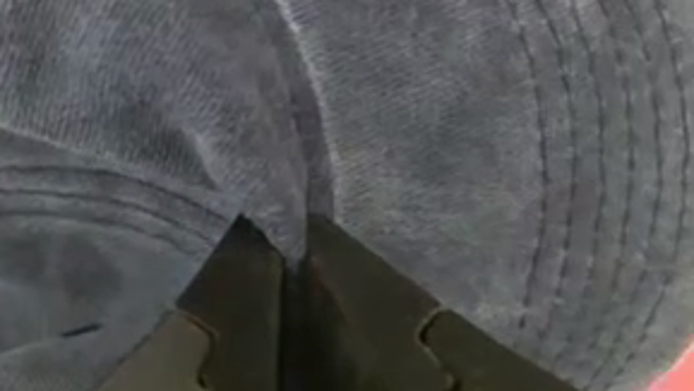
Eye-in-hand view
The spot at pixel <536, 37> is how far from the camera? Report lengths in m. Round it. Estimated at 0.13m.
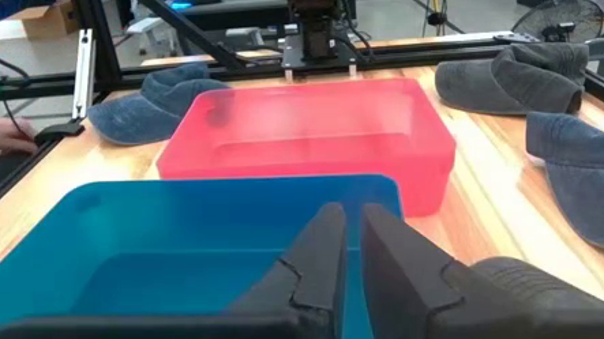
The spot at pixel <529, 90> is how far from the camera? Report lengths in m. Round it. Estimated at 0.54m.
